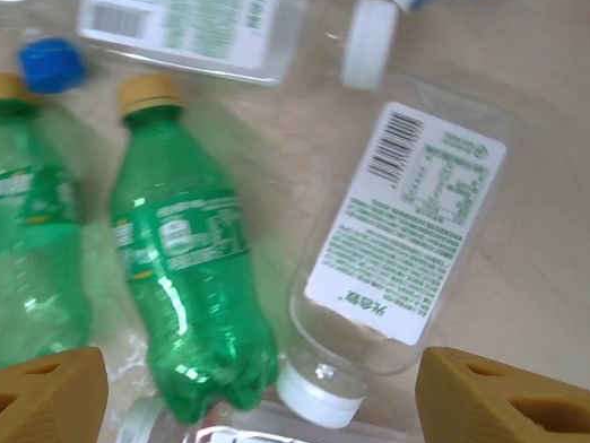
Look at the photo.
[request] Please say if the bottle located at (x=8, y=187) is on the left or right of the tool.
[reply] Left for the bottle located at (x=8, y=187).
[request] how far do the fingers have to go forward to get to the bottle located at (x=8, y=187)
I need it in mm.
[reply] 128 millimetres forward.
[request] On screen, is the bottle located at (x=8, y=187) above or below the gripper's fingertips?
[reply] The bottle located at (x=8, y=187) appears above the gripper's fingertips in the picture.
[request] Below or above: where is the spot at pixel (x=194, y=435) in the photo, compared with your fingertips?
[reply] The spot at pixel (x=194, y=435) appears below the fingertips in the photo.
